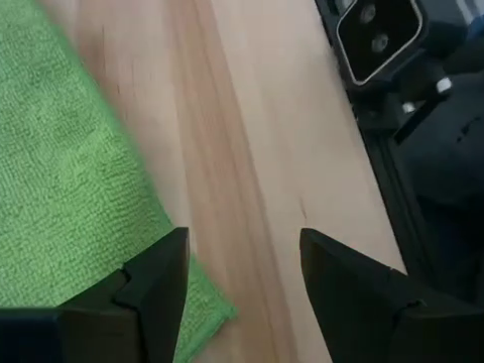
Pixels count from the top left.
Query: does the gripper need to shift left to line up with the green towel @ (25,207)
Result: Yes.
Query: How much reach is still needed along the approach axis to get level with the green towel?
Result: 1.9 centimeters.
